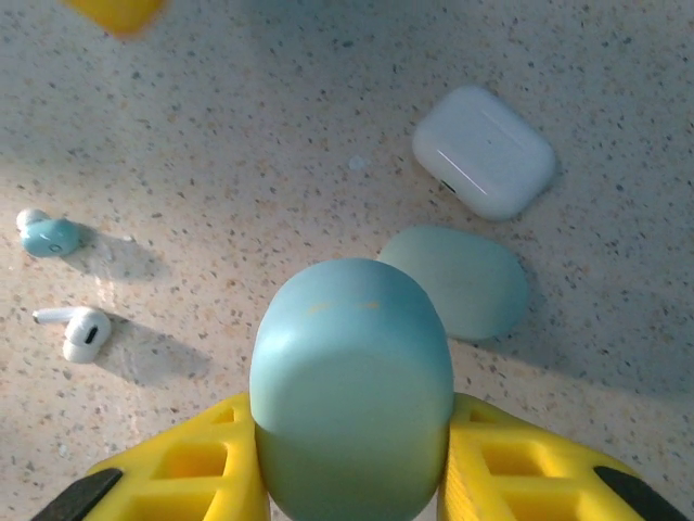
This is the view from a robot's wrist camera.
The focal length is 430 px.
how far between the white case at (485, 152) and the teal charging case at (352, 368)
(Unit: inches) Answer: 5.5
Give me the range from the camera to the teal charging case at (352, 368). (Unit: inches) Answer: 2.8
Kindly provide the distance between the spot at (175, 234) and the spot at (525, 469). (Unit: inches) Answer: 6.7
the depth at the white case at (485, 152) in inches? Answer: 7.1
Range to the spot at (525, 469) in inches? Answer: 2.7
